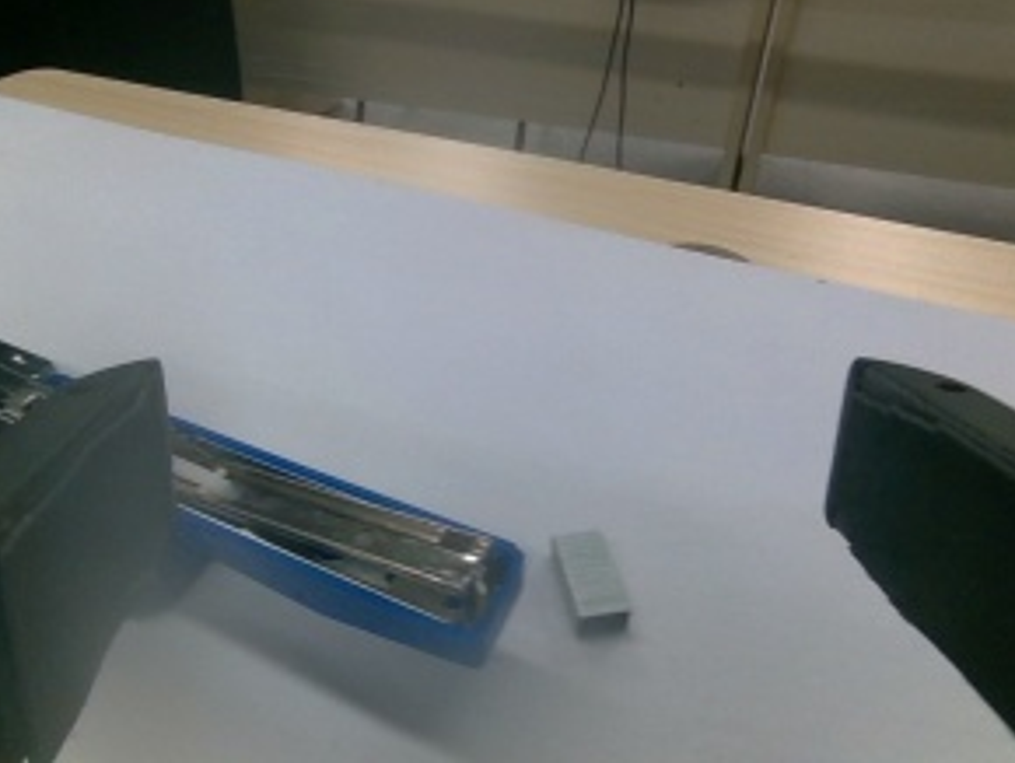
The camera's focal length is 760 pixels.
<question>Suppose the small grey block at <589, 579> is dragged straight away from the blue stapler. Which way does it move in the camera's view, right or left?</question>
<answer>right</answer>
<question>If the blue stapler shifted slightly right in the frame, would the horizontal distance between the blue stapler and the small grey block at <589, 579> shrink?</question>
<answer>yes</answer>
